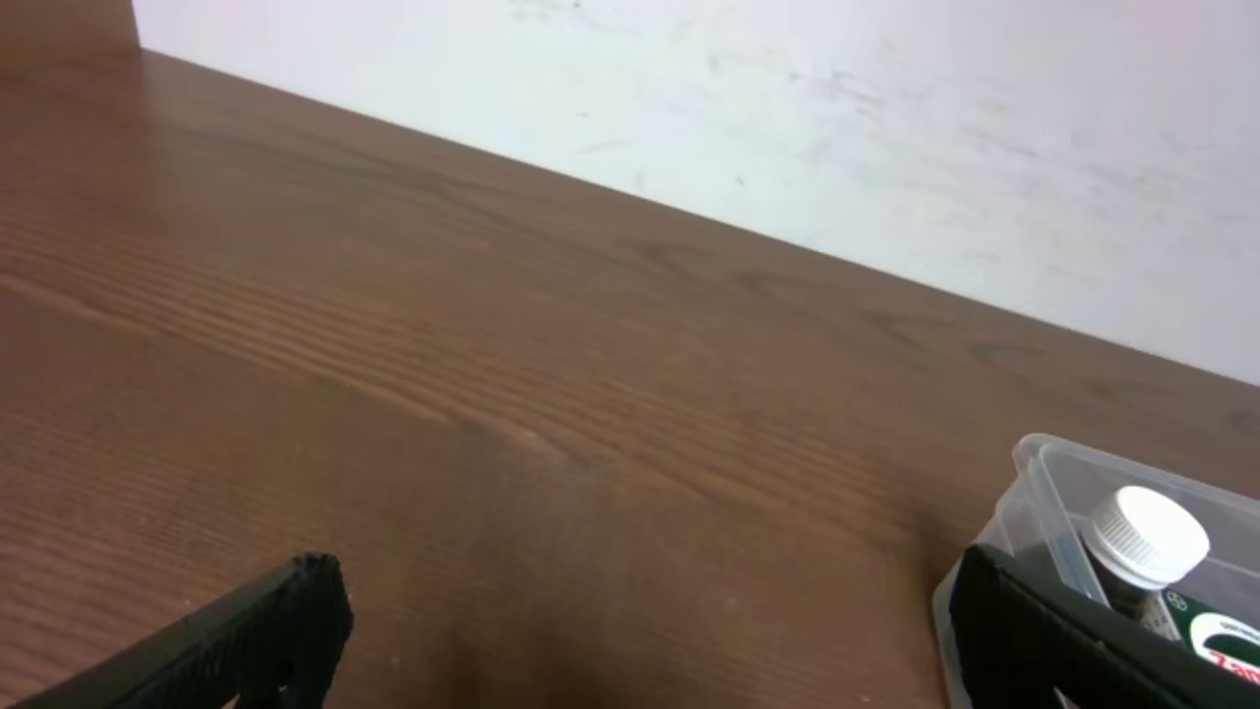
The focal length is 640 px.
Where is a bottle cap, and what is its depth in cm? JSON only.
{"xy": [1144, 538], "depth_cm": 21.0}
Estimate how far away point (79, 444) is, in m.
0.269
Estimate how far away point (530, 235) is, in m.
0.501
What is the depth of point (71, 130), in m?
0.461
